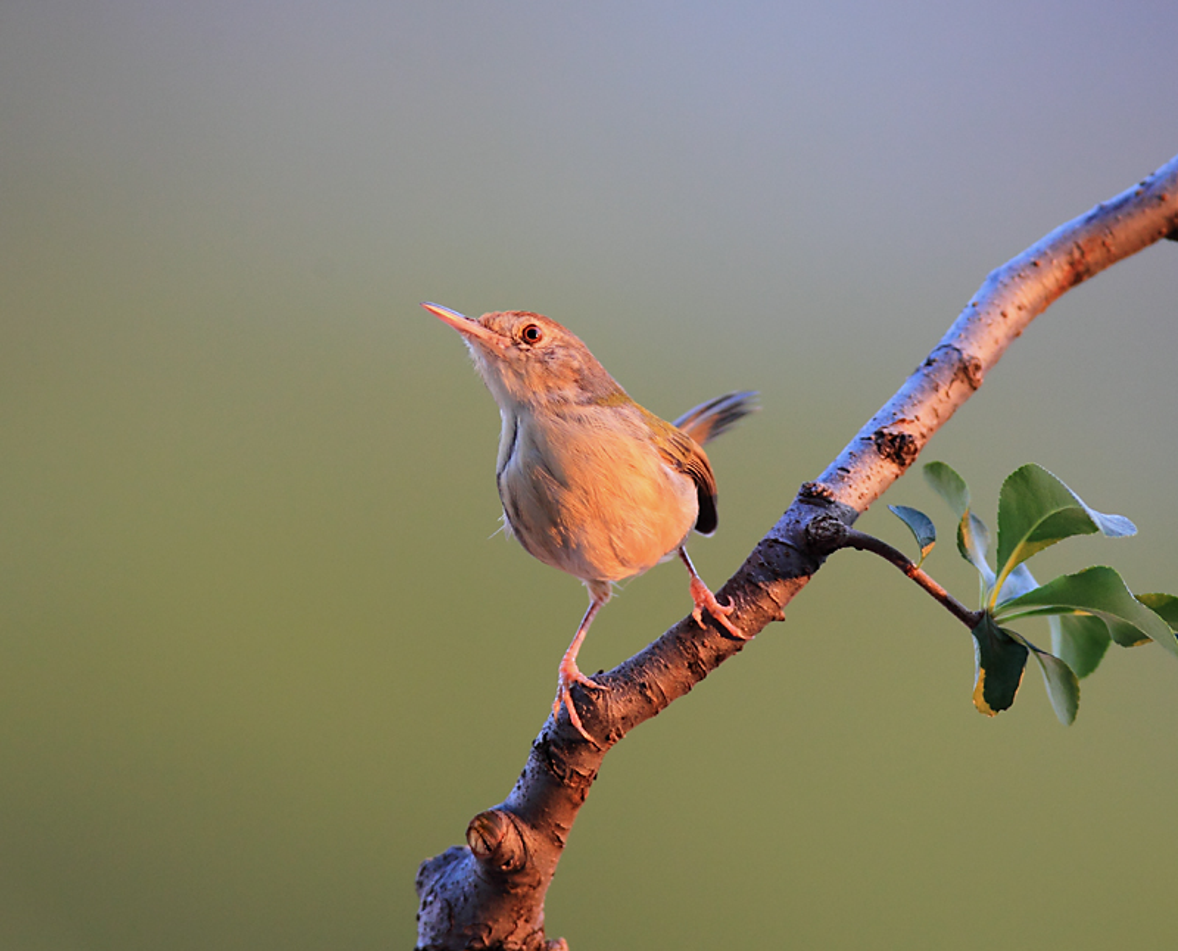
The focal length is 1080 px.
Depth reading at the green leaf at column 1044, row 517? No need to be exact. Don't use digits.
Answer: nineteen centimetres
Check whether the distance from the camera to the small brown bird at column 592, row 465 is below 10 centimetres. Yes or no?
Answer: no
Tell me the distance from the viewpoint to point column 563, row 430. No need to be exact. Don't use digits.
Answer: twenty-one centimetres
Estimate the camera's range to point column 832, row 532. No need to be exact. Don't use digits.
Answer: nineteen centimetres
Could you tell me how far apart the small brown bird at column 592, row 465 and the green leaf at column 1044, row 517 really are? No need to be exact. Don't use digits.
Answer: eight centimetres
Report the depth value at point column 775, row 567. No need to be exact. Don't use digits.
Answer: twenty centimetres
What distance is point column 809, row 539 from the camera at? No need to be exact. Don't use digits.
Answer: nineteen centimetres
